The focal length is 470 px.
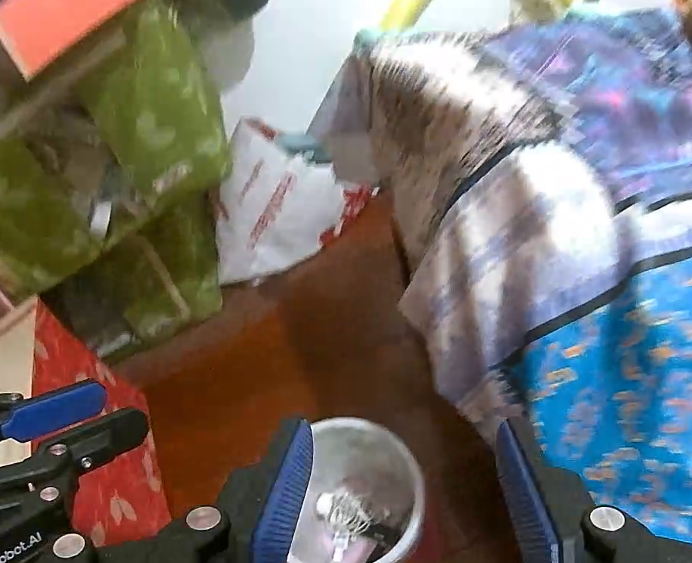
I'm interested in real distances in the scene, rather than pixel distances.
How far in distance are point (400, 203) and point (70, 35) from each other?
0.394 m

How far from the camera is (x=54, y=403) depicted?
177 millimetres

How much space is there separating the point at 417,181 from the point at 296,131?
773 millimetres

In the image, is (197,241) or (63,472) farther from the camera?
(197,241)

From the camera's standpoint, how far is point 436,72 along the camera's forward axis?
0.365 metres

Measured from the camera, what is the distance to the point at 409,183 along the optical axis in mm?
423

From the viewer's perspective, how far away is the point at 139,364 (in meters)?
0.889

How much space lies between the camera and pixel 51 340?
22.64 inches

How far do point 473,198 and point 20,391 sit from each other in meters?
0.574

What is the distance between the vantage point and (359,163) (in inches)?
23.32

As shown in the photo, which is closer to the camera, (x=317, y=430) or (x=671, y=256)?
(x=671, y=256)

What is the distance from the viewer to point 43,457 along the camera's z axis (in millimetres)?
133

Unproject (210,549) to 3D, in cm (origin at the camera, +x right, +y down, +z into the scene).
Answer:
(-2.5, 4.6, 6.9)

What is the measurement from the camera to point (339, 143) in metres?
0.571

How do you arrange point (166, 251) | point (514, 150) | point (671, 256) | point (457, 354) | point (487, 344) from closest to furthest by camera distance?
point (671, 256) < point (514, 150) < point (487, 344) < point (457, 354) < point (166, 251)

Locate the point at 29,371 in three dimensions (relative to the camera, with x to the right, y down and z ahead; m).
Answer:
(-0.420, 0.107, 0.501)

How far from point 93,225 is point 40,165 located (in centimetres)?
13.0

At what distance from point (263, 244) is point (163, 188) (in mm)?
319

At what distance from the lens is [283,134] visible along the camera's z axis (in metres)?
0.966

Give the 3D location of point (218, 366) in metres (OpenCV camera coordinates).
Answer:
(-0.241, 0.155, 0.840)

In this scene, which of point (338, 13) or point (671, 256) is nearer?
point (671, 256)

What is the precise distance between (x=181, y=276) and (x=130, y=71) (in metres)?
0.430

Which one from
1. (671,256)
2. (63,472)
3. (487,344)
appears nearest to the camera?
(63,472)
